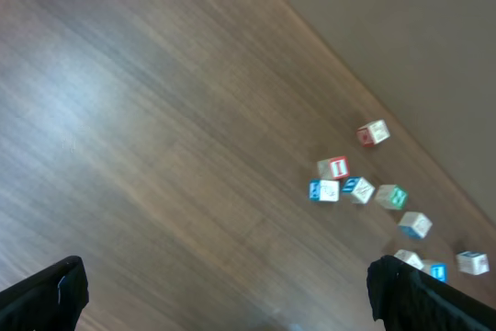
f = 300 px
what's the forward distance to the green-faced cube seen at <390, 197> from the fingertips along the approach axis
Answer in cm.
Answer:
33
Figure out the distance from the fingertips to the top cube seen at <372, 133>. Answer in cm.
Answer:
44
How far left/right must the TCP travel to sit in line with the green-faced cube seen at <390, 197>? Answer in cm. Positive means right.
Answer:
+25
